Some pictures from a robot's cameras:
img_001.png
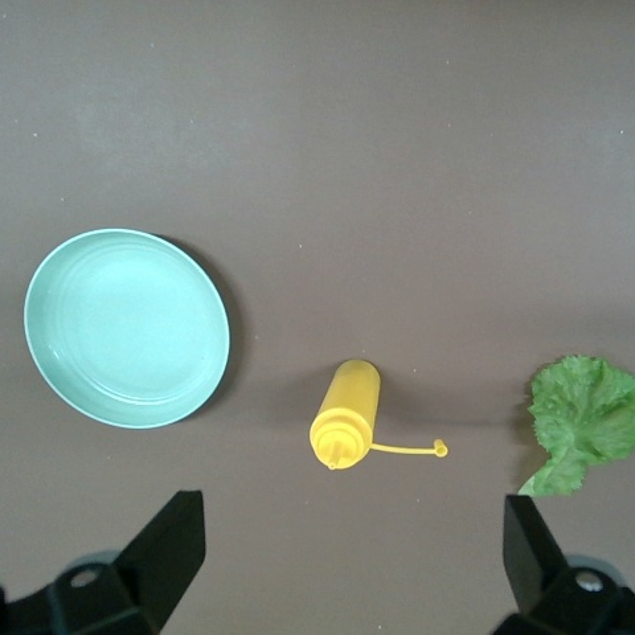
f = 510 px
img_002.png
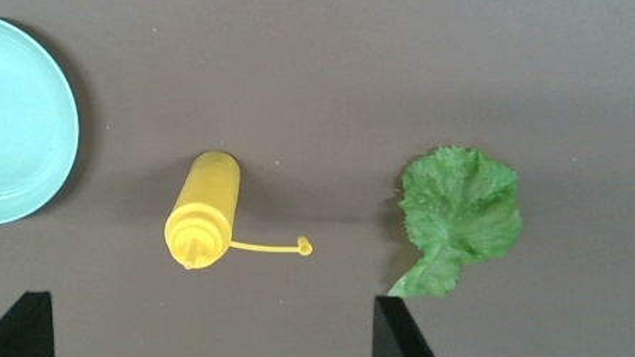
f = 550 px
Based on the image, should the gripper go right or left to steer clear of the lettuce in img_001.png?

left

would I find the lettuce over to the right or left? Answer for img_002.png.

right

